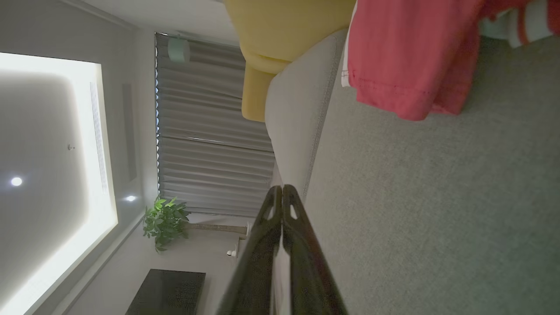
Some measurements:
From the viewpoint of this shot, is pixel <206, 149> under 5 m away? Yes.
depth of pixel <92, 136>
Tell me briefly. The estimated depth of pixel <92, 136> from the camera is 2.67 m.
Say which is nearer to the lens: pixel <173, 218> or pixel <48, 237>. Tell me briefly. Between pixel <173, 218> and pixel <48, 237>, the one closer to the camera is pixel <48, 237>.
How far is it from pixel <127, 208> over to pixel <173, 218>? Tell me briefly. The Euclidean distance from pixel <127, 208> to pixel <173, 218> measures 0.95 m.
So how much further back is pixel <127, 208> than pixel <331, 125>, then? Tell me briefly. The additional distance from the camera to pixel <127, 208>, beyond pixel <331, 125>, is 3.23 m.
How much distance separates the camera from pixel <173, 268>? Tell me briefly. The z-distance from the camera to pixel <173, 268> is 2.92 m.
Measure pixel <206, 149> to pixel <92, 136>, straight line. Tell me briefly. A straight line from pixel <206, 149> to pixel <92, 136> would be 1.58 m long.
